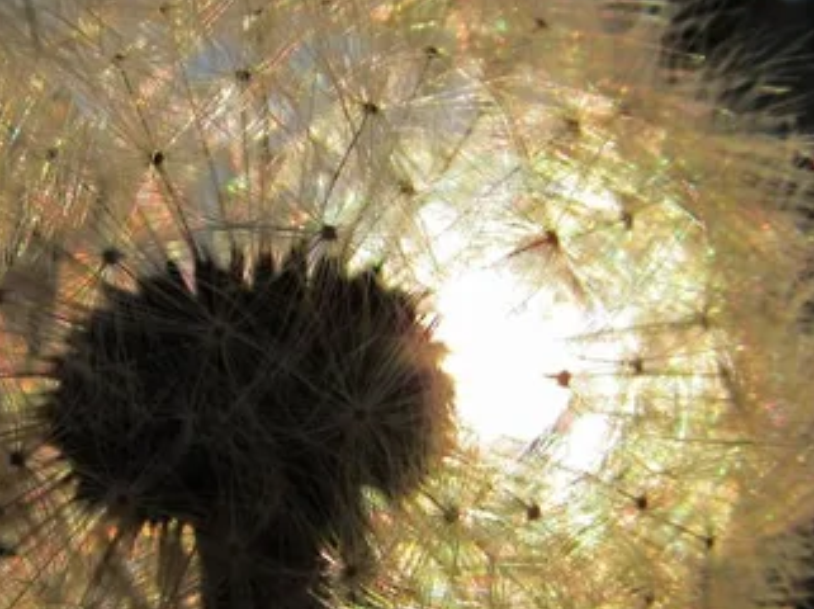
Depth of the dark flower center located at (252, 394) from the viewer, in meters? The depth is 0.092 meters.
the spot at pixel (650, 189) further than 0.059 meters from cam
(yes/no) Yes
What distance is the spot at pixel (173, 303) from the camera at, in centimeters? Maybe 9.4 centimeters.
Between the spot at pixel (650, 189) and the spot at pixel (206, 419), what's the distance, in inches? ~0.9 inches
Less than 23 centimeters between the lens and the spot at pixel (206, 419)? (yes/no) Yes
